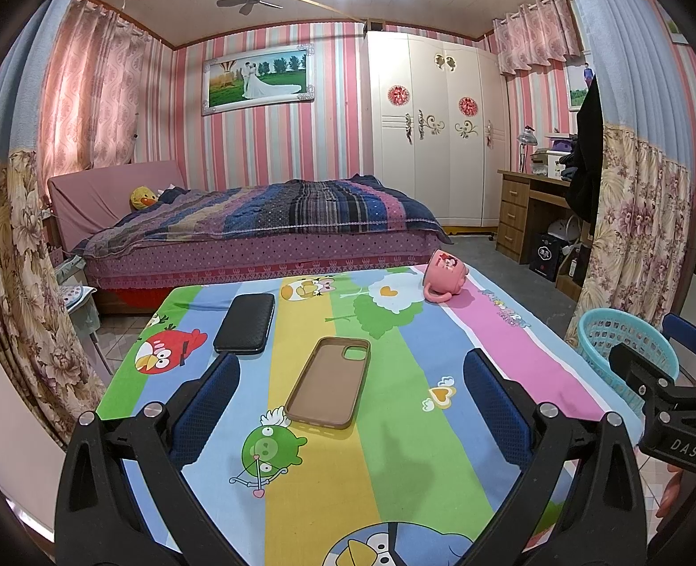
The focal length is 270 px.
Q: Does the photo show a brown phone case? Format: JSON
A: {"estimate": true}
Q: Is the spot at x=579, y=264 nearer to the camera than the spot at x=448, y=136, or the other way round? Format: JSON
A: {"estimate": "spot at x=579, y=264"}
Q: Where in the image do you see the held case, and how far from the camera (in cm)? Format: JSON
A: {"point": null, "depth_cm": null}
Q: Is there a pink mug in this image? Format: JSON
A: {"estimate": true}
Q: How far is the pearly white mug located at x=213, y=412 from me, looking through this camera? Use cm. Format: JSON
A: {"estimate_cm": null}
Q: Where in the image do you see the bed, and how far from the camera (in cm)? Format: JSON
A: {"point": [261, 229], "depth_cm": 115.9}
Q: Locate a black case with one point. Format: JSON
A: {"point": [246, 322]}
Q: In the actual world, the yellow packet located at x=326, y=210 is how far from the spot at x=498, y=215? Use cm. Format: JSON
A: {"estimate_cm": null}
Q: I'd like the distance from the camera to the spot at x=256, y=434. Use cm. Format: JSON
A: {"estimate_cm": 24.6}
